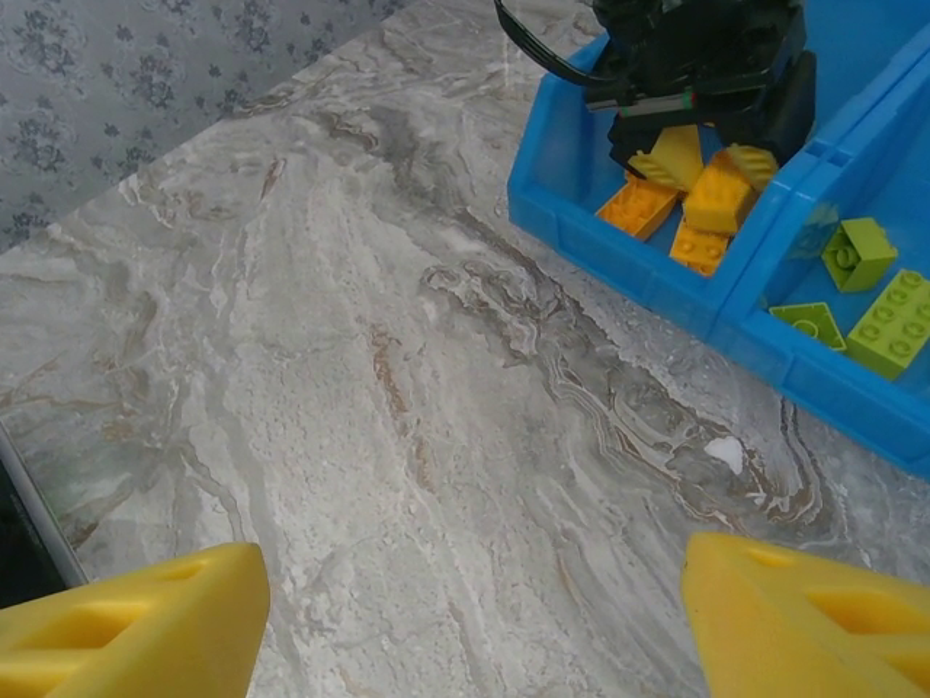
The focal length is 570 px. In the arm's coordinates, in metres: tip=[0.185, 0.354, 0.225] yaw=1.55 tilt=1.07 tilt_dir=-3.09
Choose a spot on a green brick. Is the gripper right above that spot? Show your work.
Green brick: at (858, 255)
Where the gripper would land: (531, 685)
Error right in the picture: about 0.212 m
Error up in the picture: about 0.213 m
Picture right, in the arm's axes = (cos(yaw), sin(yaw)) = (cos(1.55), sin(1.55)) = (0.021, 1.000)
Picture up, in the arm's axes = (-sin(yaw), cos(yaw)) = (-1.000, 0.021)
Move = error right * picture right + error up * picture up = 0.212 * (0.021, 1.000) + 0.213 * (-1.000, 0.021) = (-0.209, 0.216) m
Target = tip + move = (0.185, 0.354) + (-0.209, 0.216) = (-0.024, 0.570) m
Length of the move = sqrt((-0.209)^2 + 0.216^2) = 0.301 m
Lined up (within 0.02 m)? 0.301 >= 0.02, so no
